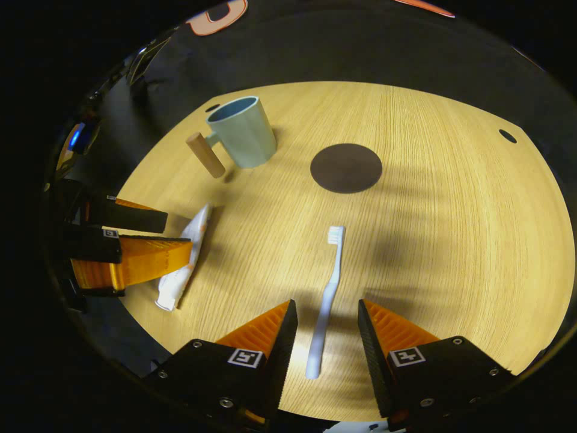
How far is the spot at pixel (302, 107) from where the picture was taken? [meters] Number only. 0.351
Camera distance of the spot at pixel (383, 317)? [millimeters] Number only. 101
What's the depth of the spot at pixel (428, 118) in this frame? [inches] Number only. 10.1
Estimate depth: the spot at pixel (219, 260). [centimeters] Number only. 21.8
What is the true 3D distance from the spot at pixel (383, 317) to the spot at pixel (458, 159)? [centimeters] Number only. 27.9
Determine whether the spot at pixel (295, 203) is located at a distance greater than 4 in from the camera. Yes.
